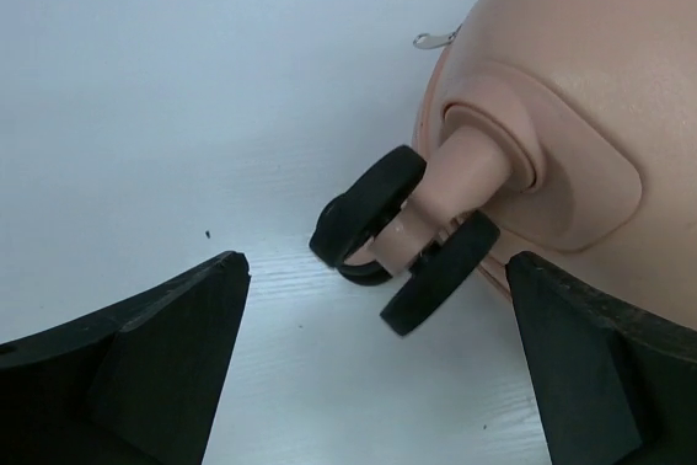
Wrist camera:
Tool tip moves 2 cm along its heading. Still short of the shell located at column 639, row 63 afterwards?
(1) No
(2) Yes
2
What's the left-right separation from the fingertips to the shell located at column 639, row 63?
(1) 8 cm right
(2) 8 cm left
1
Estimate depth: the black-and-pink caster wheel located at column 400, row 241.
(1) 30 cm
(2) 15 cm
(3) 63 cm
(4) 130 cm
2
